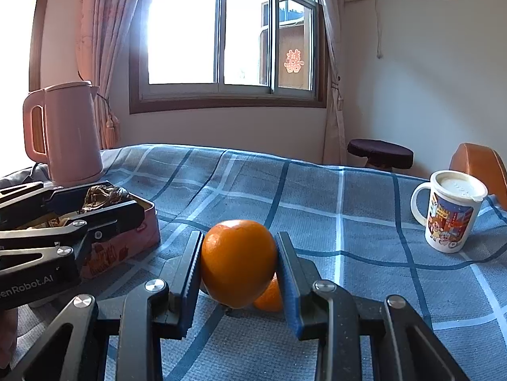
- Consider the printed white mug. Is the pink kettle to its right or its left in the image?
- left
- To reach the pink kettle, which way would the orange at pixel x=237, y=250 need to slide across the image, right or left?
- left
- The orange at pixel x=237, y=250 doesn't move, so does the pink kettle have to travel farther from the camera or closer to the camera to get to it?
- closer
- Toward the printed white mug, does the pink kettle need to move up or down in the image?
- down
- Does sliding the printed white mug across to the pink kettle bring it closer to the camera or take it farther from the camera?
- farther
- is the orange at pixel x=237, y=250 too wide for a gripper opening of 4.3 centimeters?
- no
